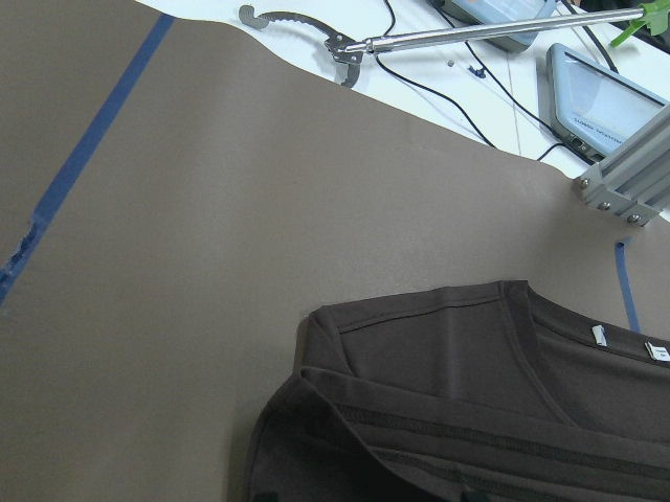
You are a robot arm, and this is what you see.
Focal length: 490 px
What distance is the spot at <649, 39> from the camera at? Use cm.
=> 102.3 cm
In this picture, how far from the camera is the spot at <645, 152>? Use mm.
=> 377 mm
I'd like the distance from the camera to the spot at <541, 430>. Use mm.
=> 289 mm
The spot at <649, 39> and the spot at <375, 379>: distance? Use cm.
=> 112.0 cm
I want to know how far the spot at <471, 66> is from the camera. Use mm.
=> 695 mm
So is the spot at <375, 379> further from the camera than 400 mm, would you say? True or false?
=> False
